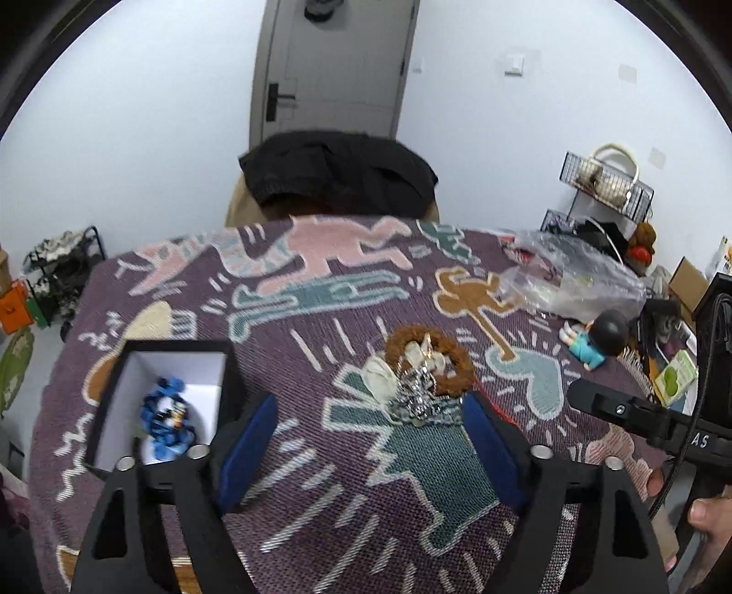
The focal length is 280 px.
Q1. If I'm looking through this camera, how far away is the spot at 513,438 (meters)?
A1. about 0.076 meters

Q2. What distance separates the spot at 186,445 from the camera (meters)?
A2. about 0.159 meters

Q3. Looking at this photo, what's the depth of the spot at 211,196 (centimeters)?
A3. about 131.4 centimeters

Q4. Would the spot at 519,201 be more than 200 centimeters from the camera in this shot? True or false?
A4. false

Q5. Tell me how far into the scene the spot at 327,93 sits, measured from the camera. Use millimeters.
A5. about 1179 millimeters

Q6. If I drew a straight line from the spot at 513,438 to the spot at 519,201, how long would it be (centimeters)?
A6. about 107.8 centimeters

